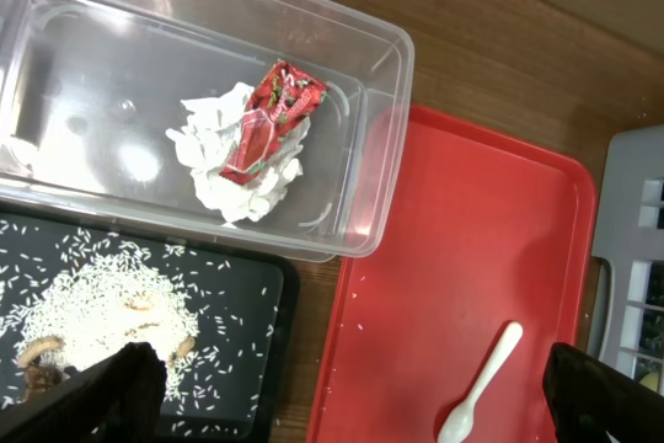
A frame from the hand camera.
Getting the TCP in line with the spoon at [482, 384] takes 6 inches to the right and 11 inches down.
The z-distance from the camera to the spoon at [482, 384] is 17 inches.
